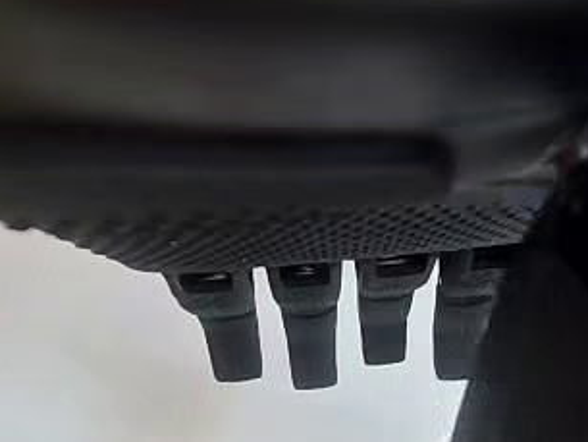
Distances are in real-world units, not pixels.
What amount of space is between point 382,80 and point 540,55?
15 mm

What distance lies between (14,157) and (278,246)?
0.112 feet

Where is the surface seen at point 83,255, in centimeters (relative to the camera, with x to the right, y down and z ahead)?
(-8.2, 1.5, 23.8)

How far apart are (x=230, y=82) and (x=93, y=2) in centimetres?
1.3

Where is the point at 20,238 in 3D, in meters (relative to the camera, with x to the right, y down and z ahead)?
(-0.104, 0.008, 0.235)

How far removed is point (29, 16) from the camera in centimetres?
5.4

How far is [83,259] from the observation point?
238 millimetres

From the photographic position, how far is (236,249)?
84 mm

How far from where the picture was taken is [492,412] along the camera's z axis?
0.210 ft

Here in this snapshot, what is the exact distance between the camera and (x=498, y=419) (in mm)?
63

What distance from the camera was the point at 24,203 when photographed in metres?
0.069

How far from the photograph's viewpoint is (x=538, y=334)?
60 millimetres

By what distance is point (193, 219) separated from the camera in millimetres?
75

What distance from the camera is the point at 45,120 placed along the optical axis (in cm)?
6.1

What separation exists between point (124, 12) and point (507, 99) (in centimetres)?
3.7

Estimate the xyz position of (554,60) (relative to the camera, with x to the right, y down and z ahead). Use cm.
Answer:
(2.5, -1.5, 5.7)
